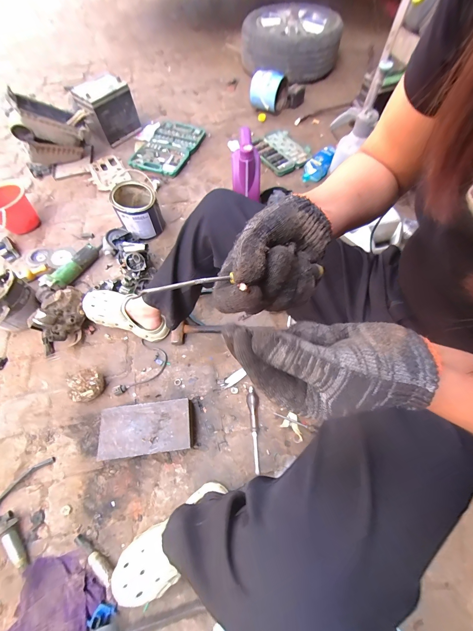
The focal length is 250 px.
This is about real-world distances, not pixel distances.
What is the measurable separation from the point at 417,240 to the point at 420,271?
2.09 inches

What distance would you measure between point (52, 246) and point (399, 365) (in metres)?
1.125

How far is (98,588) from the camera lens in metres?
0.512

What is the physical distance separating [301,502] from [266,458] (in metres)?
0.425

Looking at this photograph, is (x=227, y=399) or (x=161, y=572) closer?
(x=161, y=572)

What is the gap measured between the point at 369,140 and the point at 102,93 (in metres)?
1.208

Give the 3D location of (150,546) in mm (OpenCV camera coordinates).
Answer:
(-176, 473, 503)

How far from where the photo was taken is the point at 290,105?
1.370 metres

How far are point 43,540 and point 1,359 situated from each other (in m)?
0.493

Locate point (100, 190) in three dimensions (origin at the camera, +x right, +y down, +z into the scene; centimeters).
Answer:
(-57.1, -52.5, 103.4)

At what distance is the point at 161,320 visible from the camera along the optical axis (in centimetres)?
74.1

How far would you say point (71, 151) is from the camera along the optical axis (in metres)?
1.008

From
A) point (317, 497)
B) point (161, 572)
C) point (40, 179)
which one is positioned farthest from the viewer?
point (40, 179)

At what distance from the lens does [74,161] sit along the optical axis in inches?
41.08

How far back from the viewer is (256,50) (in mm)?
1408

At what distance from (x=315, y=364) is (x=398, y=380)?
55 millimetres

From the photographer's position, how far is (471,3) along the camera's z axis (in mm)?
165

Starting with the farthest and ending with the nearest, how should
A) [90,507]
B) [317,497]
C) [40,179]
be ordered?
[40,179] > [90,507] > [317,497]

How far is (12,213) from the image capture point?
83.2cm

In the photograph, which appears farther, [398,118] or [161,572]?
[161,572]

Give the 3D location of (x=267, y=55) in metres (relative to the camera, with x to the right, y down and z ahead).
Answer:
(0.177, -1.462, 1.381)

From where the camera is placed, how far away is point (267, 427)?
66.9 centimetres
